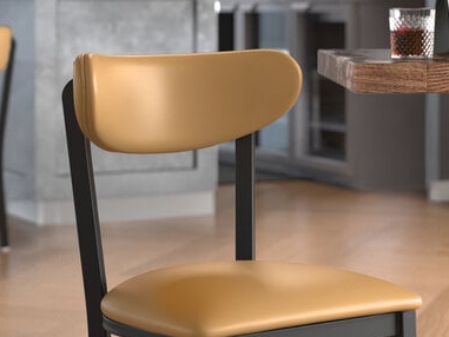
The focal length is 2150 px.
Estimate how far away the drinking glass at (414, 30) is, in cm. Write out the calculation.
Edge pixels: (411, 7), (411, 58)
Actual size ≈ 8.5 cm
Size in the image = 58 − 7 = 51 px
Depth = focal length × actual size ÷ size in the image = 2150 × 8.5 ÷ 51 = 358.3 cm
